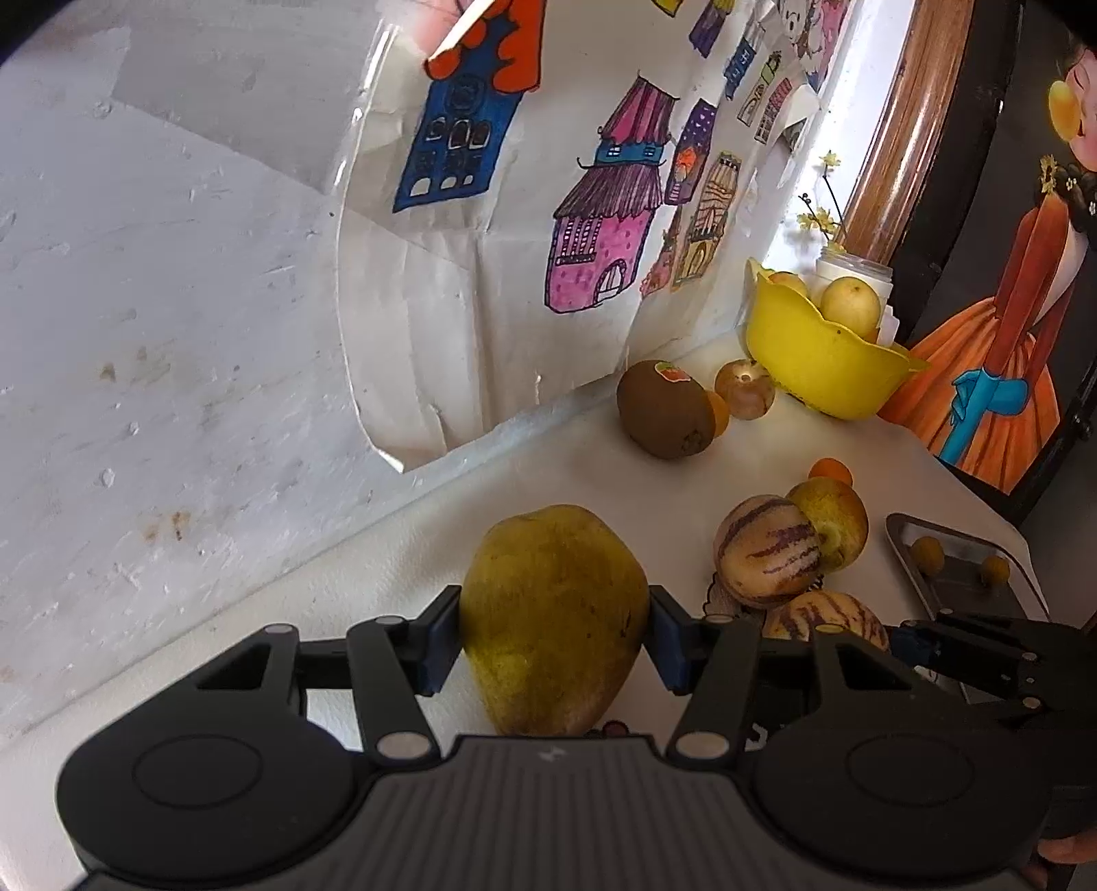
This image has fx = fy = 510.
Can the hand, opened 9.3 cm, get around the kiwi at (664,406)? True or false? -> true
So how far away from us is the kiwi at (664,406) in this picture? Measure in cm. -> 27
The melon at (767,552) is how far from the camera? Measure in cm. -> 19
